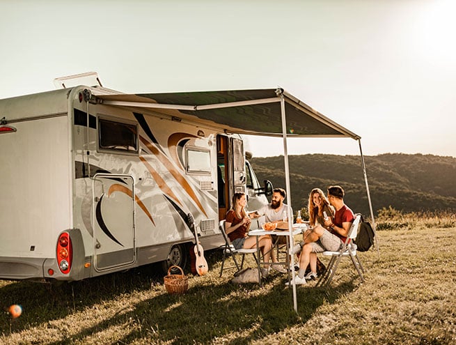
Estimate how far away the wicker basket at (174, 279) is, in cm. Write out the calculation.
Endpoints: (175, 265), (175, 294)
Physical span ≈ 33.4 cm
Span in the image = 294 − 265 = 29 px
Focal length ≈ 470 px
Distance from the camera = focal length × physical span / span in the image = 470 × 33.4 / 29 = 541.3 cm
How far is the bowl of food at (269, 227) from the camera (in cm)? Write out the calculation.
Endpoints: (262, 227), (276, 227)
Physical span ≈ 17.5 cm
Span in the image = 276 − 262 = 14 px
Distance from the camera = focal length × physical span / span in the image = 470 × 17.5 / 14 = 587.5 cm
